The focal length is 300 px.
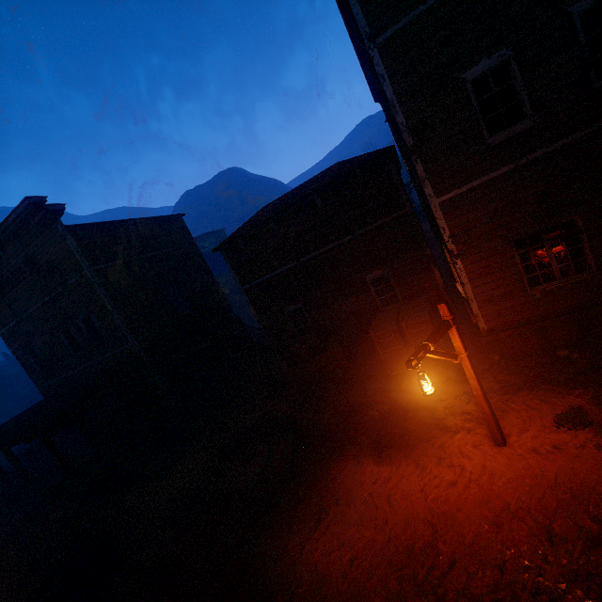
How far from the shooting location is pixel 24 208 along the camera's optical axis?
13.7 metres

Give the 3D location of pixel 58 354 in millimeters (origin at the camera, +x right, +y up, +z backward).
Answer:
(-13743, -3015, -17078)

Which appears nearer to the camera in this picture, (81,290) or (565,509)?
(565,509)

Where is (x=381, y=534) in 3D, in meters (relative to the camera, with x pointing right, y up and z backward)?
(1.55, -4.50, -5.79)

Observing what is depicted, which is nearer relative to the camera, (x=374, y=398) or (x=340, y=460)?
(x=340, y=460)

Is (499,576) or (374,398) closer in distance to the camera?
(499,576)

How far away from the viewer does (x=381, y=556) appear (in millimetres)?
5438

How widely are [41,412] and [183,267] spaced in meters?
10.4

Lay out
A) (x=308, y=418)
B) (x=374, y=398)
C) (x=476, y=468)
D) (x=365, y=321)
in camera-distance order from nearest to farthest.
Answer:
(x=476, y=468) < (x=374, y=398) < (x=308, y=418) < (x=365, y=321)

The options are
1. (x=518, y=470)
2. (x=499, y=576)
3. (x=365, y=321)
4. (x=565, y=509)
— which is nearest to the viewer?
(x=499, y=576)

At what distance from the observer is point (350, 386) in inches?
449

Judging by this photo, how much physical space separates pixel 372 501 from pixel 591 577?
11.5 ft

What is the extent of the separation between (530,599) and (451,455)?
2684 mm

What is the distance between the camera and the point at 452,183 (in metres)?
7.57

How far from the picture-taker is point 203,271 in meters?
20.9

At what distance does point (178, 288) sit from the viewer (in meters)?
23.0

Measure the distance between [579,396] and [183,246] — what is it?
2020 centimetres

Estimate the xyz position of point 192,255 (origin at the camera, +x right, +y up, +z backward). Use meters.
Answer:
(-7.39, 3.10, -20.48)

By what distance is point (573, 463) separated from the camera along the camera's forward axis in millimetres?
5375

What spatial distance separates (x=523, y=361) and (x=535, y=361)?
0.91 feet

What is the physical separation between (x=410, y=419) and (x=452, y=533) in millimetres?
3200

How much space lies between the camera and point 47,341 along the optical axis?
17016 millimetres

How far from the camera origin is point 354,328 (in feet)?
42.3
